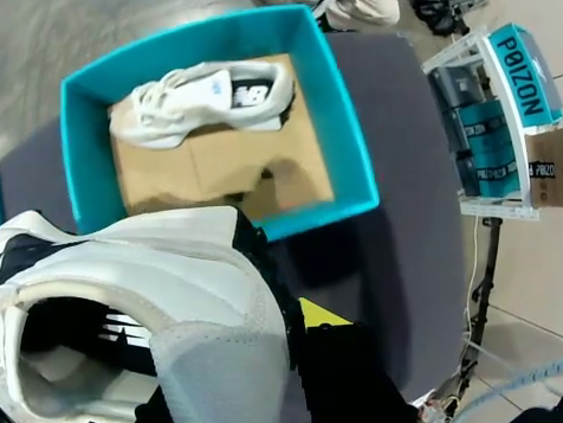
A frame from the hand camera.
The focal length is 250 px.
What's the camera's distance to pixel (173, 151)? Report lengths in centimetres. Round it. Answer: 38 centimetres
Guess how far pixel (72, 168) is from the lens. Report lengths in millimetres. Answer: 235 millimetres
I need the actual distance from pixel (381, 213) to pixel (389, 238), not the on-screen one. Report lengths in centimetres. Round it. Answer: 5 centimetres
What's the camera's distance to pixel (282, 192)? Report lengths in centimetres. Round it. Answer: 41 centimetres
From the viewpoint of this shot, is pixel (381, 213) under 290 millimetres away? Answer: no
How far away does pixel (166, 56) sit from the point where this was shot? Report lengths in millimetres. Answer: 286 millimetres
